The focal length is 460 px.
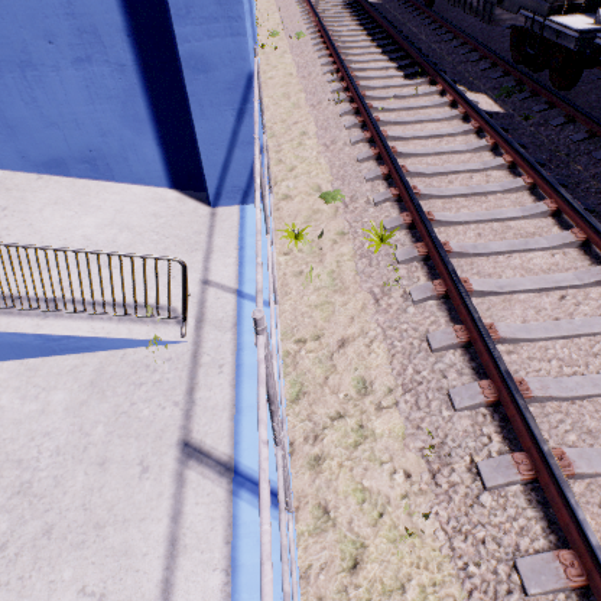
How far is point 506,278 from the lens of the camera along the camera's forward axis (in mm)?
5709

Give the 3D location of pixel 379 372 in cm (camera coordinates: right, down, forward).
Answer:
(83, 75, 483)

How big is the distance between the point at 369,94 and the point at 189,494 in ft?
31.4

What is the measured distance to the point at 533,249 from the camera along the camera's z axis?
19.8 ft

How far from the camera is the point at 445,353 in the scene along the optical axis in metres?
4.85

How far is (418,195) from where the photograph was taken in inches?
281

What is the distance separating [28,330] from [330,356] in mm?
3265

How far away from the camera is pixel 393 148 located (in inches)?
326

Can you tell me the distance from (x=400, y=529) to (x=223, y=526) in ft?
4.64

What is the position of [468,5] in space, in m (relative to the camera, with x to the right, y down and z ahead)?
(4.76, -8.32, 13.12)

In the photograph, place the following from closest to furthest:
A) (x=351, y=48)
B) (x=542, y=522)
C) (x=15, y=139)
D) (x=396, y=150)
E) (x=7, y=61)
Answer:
(x=542, y=522), (x=7, y=61), (x=15, y=139), (x=396, y=150), (x=351, y=48)

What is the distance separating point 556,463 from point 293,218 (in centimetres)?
491

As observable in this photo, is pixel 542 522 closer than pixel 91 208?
Yes

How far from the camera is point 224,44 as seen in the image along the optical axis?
6004 millimetres

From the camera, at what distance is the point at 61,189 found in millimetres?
7186

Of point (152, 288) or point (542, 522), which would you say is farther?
point (152, 288)

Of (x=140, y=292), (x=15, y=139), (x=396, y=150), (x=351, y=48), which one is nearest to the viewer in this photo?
(x=140, y=292)

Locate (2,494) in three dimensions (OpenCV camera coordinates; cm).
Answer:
(-258, 168, 400)

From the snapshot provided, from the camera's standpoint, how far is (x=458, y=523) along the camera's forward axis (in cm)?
361

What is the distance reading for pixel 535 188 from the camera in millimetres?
7204

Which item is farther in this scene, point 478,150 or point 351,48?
point 351,48

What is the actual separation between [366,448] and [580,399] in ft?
6.85

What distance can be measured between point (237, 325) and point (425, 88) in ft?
28.4
